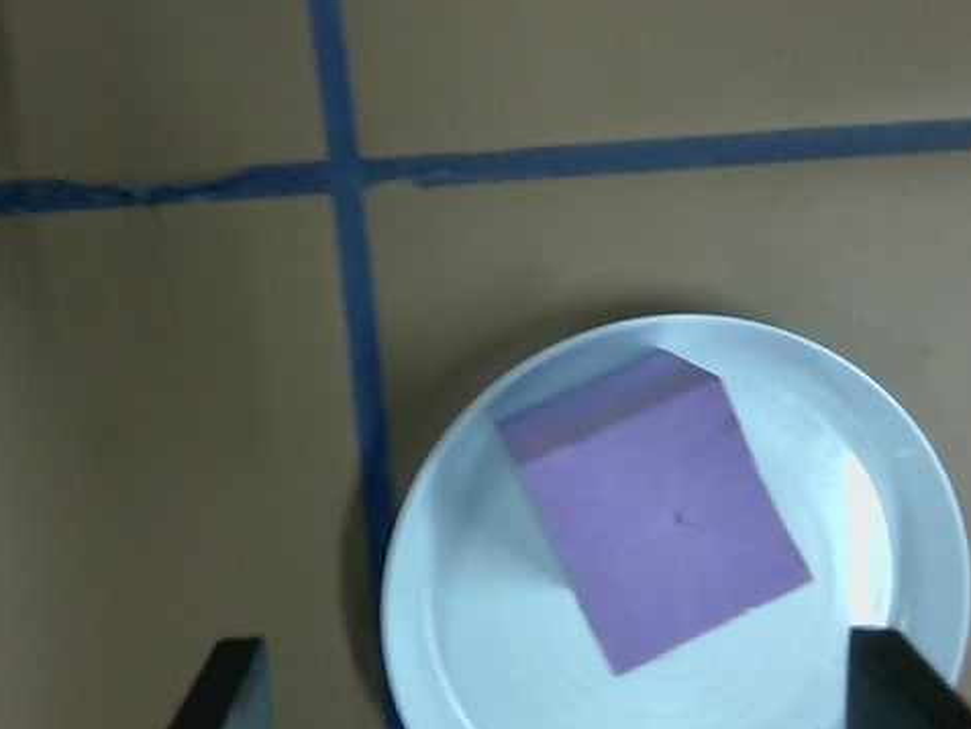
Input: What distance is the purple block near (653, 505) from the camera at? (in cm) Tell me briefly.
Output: Relative to the camera, the purple block near (653, 505) sits at a depth of 26.4 centimeters.
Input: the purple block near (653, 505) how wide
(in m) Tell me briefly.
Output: The purple block near (653, 505) measures 0.062 meters across.
